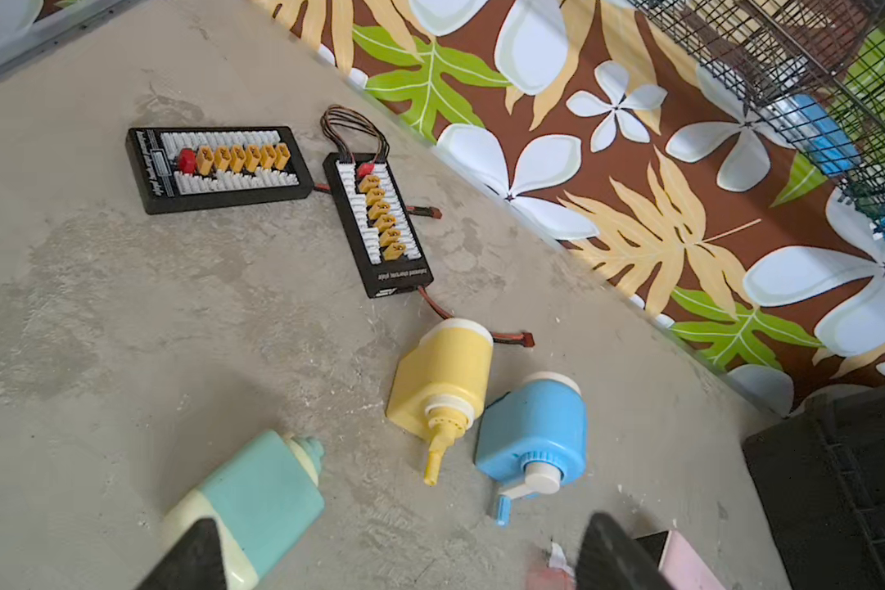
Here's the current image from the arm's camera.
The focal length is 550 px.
| gripper advance to level with the blue pencil sharpener | 25.1 centimetres |
